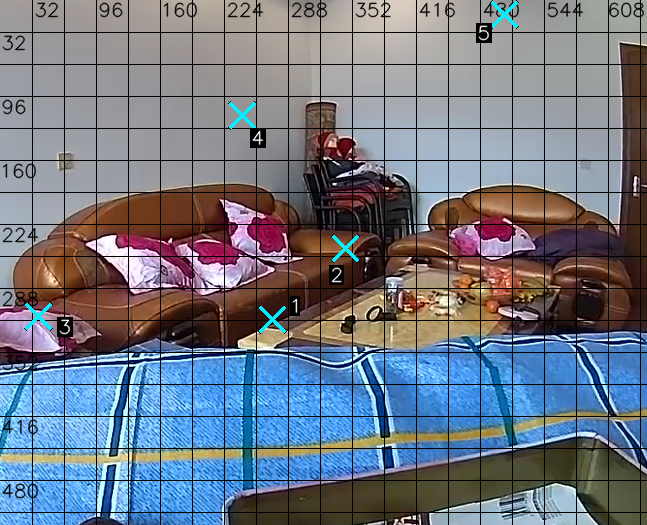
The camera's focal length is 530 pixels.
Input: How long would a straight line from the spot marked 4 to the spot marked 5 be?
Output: Measured in 3D, the distance from the spot marked 4 to the spot marked 5 is 2.24 metres.
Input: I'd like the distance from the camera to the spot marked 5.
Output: The spot marked 5 is at a depth of 3.79 metres.
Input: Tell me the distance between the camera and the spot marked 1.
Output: The image puts the spot marked 1 at a depth of 2.44 metres.
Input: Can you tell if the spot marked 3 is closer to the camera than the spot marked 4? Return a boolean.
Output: True
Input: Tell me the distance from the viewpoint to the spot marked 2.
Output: The image puts the spot marked 2 at a depth of 3.37 metres.
